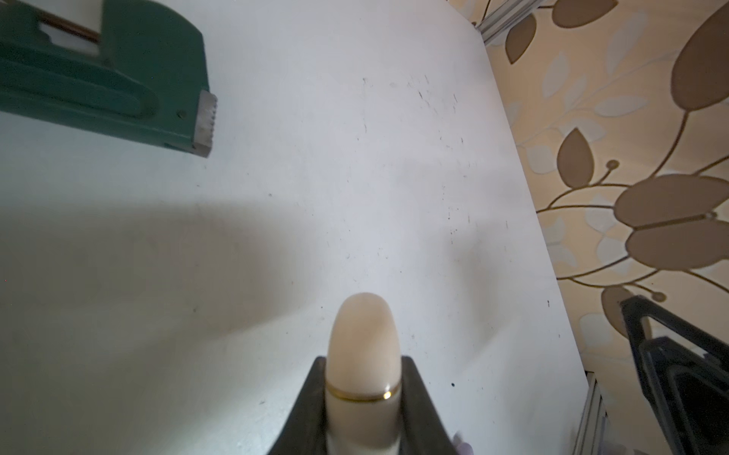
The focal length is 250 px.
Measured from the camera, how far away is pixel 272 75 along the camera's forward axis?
174mm

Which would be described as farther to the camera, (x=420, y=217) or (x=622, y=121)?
(x=622, y=121)

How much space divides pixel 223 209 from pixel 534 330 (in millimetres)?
416

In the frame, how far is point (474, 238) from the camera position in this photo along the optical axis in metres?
0.309

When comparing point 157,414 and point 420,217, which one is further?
point 420,217

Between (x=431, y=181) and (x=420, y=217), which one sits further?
(x=431, y=181)

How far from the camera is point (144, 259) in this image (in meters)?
0.109

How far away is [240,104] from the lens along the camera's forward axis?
0.505ft

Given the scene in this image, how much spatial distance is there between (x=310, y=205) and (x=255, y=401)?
0.105m

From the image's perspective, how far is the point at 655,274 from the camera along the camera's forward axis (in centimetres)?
43.9

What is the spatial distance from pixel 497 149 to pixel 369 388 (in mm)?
465

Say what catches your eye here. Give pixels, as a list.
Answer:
- cream charging case (364, 346)

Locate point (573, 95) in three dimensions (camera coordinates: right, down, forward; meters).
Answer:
(0.408, -0.239, 0.494)

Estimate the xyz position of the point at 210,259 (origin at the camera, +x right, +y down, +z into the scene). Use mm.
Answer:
(-75, 15, 125)

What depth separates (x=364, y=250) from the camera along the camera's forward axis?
0.191 meters

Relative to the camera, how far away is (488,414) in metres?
0.245

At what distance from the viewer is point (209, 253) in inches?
4.95

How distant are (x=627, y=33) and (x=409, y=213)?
1.793 ft
